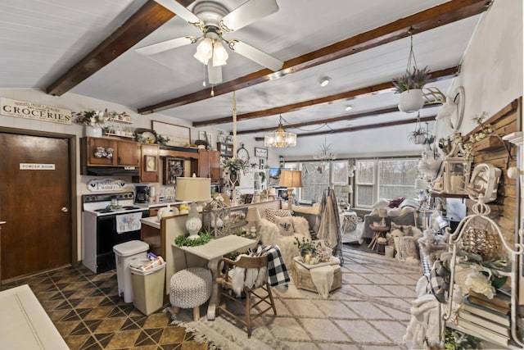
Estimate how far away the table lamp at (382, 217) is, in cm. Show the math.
Edges: (382, 208), (382, 226)
True size: about 37.3 cm
Apparent size = 226 - 208 = 18 px
Focal length: about 220 px
Distance = focal length * true size / apparent size = 220 * 37.3 / 18 = 455.9 cm
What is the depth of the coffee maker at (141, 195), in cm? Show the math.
Edges: (142, 185), (142, 203)
True size: about 36.1 cm
Apparent size = 203 - 185 = 18 px
Distance = focal length * true size / apparent size = 220 * 36.1 / 18 = 441.2 cm
